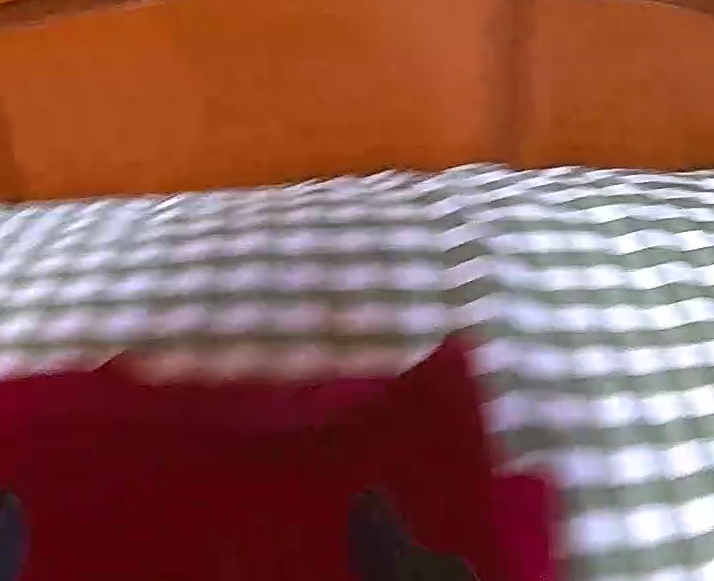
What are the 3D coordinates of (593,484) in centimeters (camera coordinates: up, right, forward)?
(-7.5, 10.2, 23.3)

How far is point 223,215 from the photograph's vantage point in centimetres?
37.2

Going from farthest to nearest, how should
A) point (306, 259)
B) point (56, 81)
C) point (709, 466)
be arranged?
1. point (56, 81)
2. point (306, 259)
3. point (709, 466)

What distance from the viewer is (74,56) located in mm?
380

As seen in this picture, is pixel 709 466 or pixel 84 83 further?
pixel 84 83

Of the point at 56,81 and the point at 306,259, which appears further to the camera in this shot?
the point at 56,81

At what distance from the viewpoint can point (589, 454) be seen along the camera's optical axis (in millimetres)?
244

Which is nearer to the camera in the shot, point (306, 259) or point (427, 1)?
point (306, 259)

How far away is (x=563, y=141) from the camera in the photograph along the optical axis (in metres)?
0.464

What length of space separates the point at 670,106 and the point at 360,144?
0.268 metres

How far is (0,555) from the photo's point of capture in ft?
0.275

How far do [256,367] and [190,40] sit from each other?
24.9cm

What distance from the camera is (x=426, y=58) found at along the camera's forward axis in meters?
0.416

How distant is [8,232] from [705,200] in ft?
1.643

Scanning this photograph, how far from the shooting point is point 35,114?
402mm

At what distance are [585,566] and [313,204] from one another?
0.257 m

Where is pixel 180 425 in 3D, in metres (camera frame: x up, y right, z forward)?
(-0.053, -0.068, 0.229)

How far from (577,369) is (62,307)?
260 mm

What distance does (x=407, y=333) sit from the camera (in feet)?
0.947

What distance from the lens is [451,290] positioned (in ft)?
1.022

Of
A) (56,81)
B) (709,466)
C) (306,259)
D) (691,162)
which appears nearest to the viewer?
(709,466)

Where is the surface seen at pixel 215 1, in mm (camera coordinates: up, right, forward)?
(196, -84, 374)

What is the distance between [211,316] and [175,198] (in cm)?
15.7
